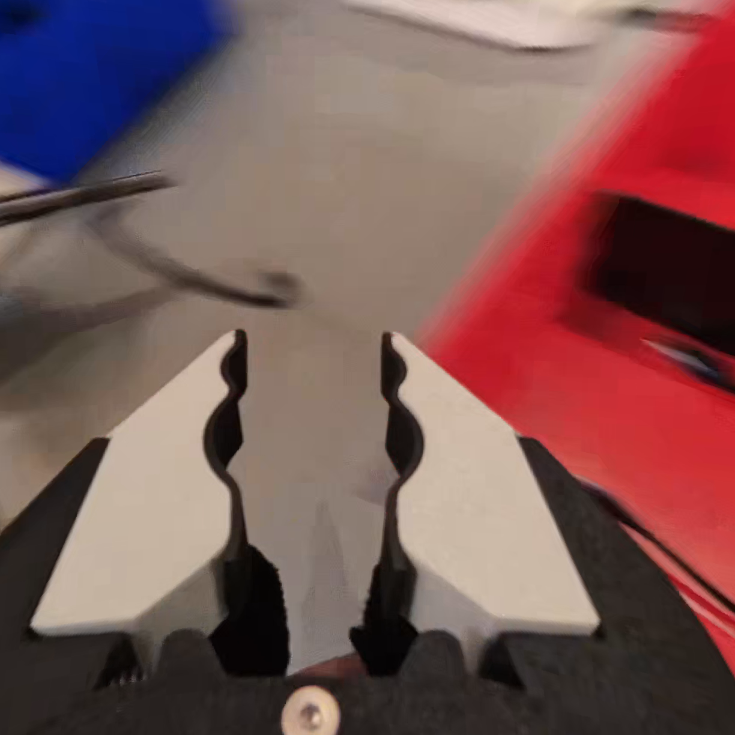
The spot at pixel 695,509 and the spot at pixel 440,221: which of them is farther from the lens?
Looks like the spot at pixel 440,221.
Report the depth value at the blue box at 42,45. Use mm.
The depth is 348 mm.
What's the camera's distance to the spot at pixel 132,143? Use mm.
I'd say 431 mm.
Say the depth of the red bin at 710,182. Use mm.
Approximately 326 mm.
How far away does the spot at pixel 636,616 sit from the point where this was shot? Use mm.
I'd say 66 mm.
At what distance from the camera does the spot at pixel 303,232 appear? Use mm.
It's roughly 351 mm from the lens.
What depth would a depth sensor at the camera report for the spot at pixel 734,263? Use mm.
225 mm or so.
